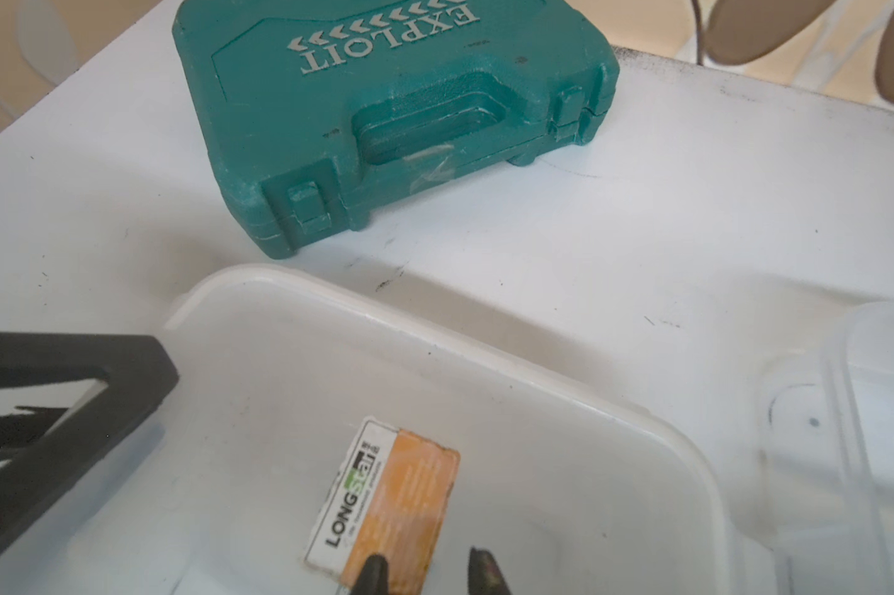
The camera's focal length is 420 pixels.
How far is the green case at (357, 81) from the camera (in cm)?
26.8
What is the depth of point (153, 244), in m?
0.264
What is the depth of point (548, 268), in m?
0.255
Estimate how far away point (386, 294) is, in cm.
24.6
